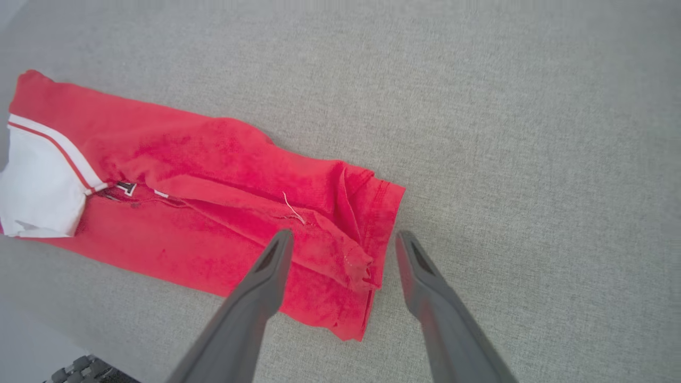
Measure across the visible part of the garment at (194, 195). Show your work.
True size: about 14.3 cm
Endpoints: (169, 280), (219, 118)
Size in pixels = sqrt((219 - 169)^2 + (280 - 118)^2) = 170 px
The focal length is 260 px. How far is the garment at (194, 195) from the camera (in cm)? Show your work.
Distance from the camera = focal length * true size / size in pixels = 260 * 14.3 / 170 = 21.9 cm
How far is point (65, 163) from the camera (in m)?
0.239
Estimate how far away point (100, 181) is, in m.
0.234
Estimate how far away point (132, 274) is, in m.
0.234
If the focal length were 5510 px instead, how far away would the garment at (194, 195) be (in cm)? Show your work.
Distance from the camera = focal length * true size / size in pixels = 5510 * 14.3 / 170 = 463.5 cm
